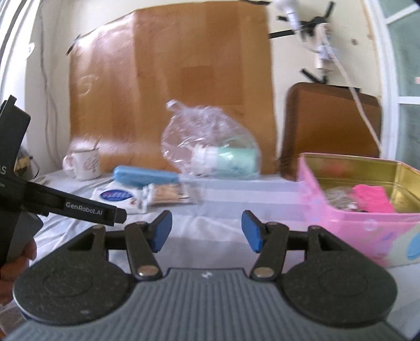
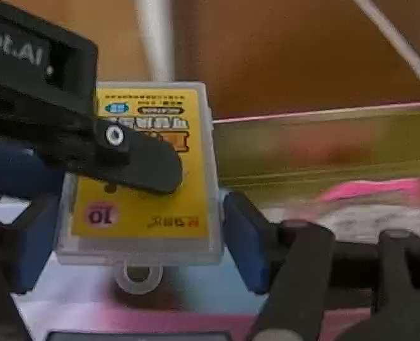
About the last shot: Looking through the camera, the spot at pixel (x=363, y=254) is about 91 millimeters away.
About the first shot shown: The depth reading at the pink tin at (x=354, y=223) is 134 millimeters.
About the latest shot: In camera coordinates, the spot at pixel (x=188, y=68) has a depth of 545 millimeters.
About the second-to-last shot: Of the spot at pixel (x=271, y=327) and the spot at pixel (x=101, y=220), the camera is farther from the spot at pixel (x=101, y=220).
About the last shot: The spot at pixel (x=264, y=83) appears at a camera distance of 553 millimeters.
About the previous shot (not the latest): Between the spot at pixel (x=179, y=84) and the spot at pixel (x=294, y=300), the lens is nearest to the spot at pixel (x=294, y=300).
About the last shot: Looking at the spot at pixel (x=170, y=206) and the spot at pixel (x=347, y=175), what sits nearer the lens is the spot at pixel (x=170, y=206).
